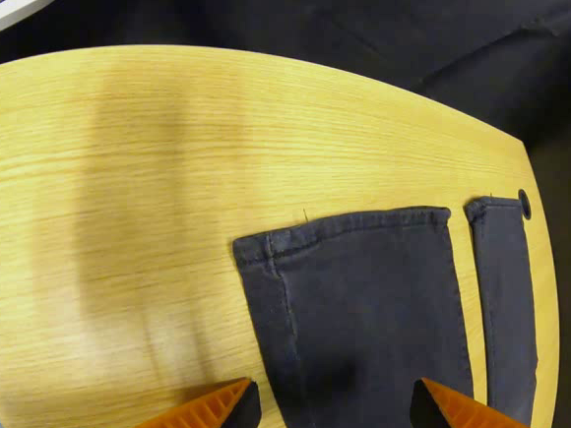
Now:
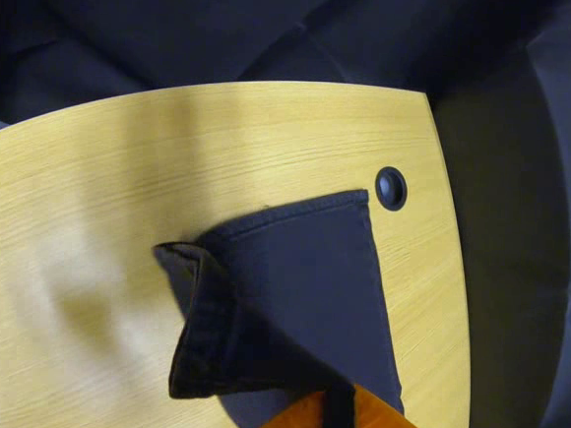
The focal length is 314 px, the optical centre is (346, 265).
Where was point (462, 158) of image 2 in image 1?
[552, 188]
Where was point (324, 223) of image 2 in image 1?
[509, 215]
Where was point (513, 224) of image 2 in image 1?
out of view
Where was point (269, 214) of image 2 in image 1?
[491, 200]
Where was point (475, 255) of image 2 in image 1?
[567, 261]
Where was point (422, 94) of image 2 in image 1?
[519, 141]
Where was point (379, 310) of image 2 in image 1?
[532, 288]
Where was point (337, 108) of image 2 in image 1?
[494, 143]
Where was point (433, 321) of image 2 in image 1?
[548, 311]
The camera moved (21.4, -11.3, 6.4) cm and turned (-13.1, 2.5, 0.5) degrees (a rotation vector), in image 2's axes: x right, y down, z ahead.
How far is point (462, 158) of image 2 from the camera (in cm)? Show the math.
In image 1: (552, 188)
Lens distortion: too large to triangulate
Depth by eye ≈ 40.0 cm
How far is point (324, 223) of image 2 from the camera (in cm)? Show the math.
In image 1: (509, 215)
Lens distortion: too large to triangulate
Depth by eye ≈ 28.1 cm
